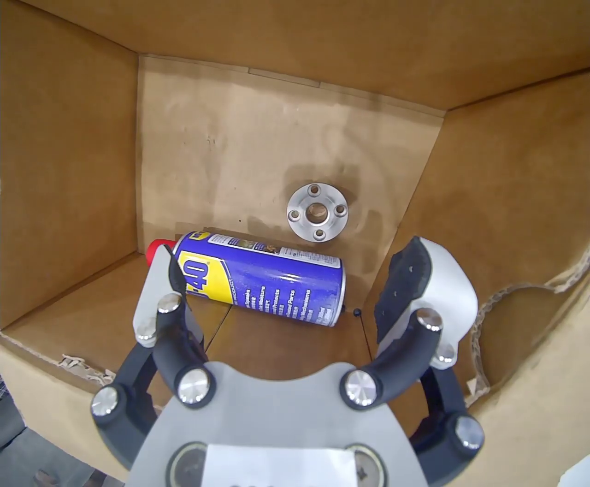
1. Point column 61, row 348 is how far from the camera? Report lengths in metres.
0.146 m
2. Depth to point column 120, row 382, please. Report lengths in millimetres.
72 mm
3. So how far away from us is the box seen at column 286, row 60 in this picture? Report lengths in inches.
6.2 in
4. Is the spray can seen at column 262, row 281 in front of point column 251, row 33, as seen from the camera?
no
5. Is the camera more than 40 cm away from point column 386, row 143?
no
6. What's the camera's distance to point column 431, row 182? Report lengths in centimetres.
17.6 cm
